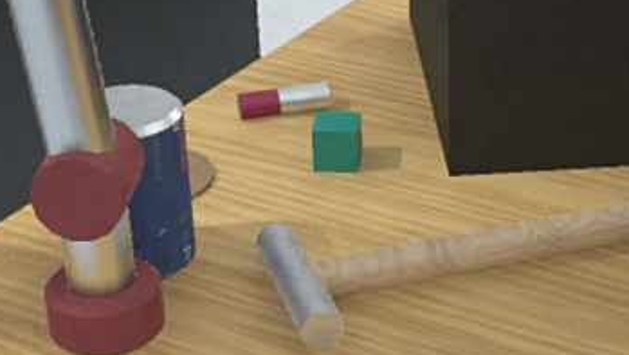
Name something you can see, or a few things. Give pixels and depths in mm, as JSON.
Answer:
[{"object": "cube", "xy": [337, 141], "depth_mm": 1098}, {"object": "hammer", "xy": [444, 256], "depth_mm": 962}, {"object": "battery", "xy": [283, 101], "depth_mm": 1185}]

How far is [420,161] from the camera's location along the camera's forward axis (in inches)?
44.09

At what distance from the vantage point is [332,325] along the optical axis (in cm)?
90.7

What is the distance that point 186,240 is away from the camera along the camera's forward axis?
0.990 meters

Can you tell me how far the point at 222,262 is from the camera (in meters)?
1.007

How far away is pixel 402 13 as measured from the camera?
1.372 metres
